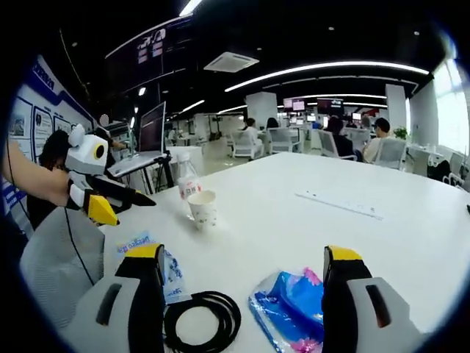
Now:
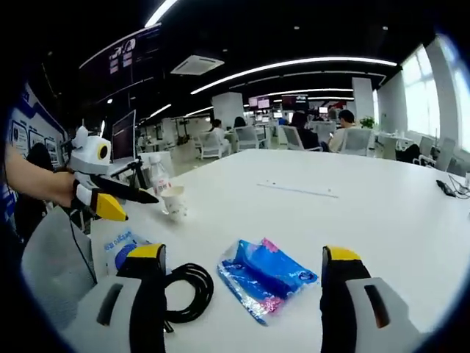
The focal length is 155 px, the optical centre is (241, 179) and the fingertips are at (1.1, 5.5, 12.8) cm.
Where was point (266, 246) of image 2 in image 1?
[309, 278]
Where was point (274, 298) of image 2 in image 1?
[309, 340]
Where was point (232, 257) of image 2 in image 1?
[268, 290]
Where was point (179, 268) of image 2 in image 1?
[201, 294]
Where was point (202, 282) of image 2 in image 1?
[227, 312]
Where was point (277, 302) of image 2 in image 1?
[312, 345]
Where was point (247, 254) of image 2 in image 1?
[287, 289]
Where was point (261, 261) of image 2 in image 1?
[301, 297]
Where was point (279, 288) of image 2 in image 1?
[318, 331]
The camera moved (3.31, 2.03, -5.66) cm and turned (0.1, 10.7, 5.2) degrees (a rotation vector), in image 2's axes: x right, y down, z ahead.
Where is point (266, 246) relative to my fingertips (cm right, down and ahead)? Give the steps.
Match in image 1: (309, 278)
Lens distortion: too large to triangulate
Estimated depth ≈ 24.9 cm
Right of the camera ≈ 4.4 cm
Down from the camera ≈ 11.7 cm
Offset = (right, down, depth) - fingertips = (4.4, 11.7, 24.9) - (1.1, 5.5, 12.8) = (3.3, 6.2, 12.1) cm
Between the fingers? no
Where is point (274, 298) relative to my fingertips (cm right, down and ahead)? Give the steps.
Match in image 1: (309, 340)
Lens distortion: too large to triangulate
Estimated depth ≈ 16.1 cm
Right of the camera ≈ 4.4 cm
Down from the camera ≈ 16.2 cm
Offset = (right, down, depth) - fingertips = (4.4, 16.2, 16.1) - (1.1, 5.5, 12.8) = (3.3, 10.7, 3.3) cm
Between the fingers? no
